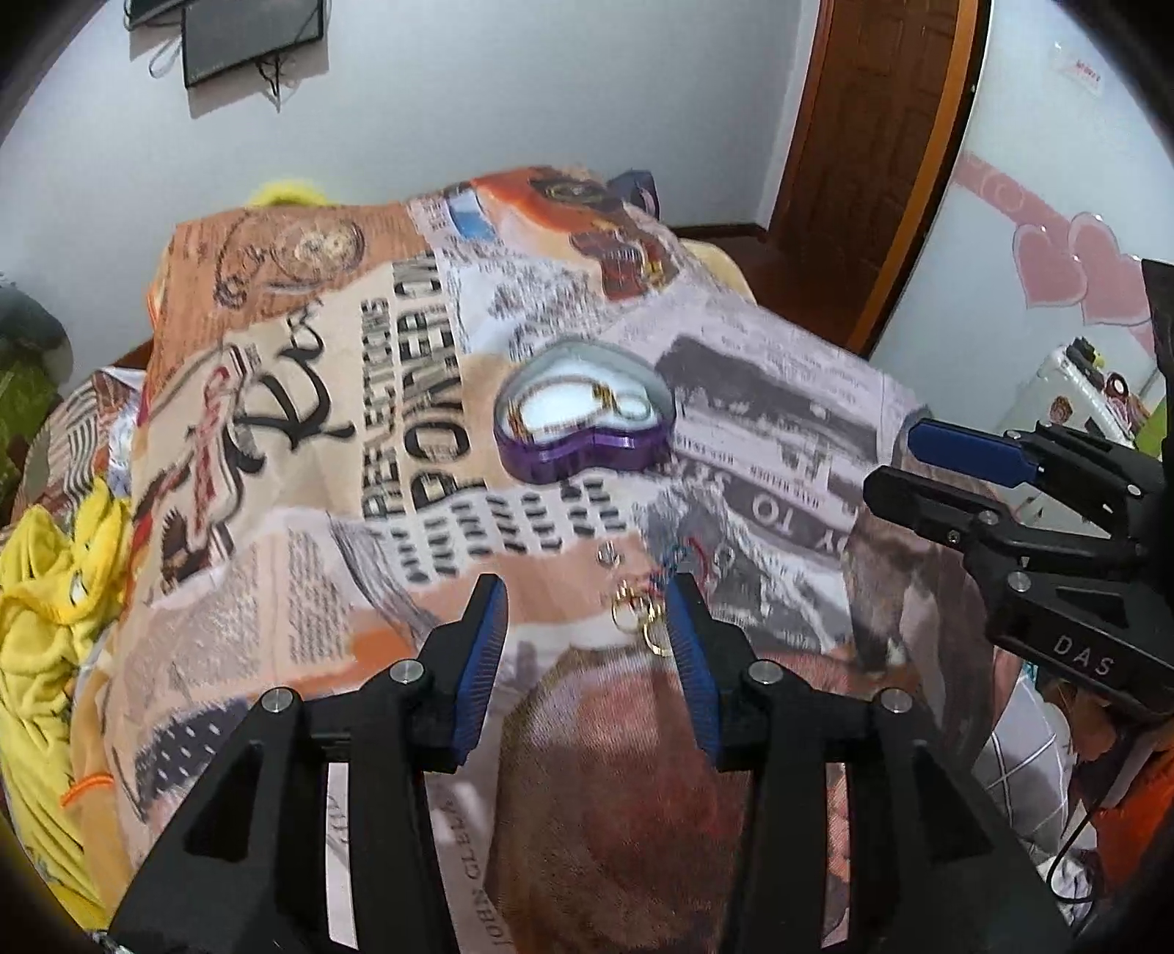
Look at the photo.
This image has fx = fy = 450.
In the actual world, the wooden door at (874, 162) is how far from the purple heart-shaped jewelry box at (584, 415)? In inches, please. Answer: 75.7 in
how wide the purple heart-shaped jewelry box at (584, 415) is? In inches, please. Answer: 4.0 in
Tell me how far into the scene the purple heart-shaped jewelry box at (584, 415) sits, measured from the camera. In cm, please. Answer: 24.9 cm
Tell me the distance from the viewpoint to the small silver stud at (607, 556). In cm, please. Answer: 21.6 cm
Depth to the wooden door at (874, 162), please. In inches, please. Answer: 47.5 in
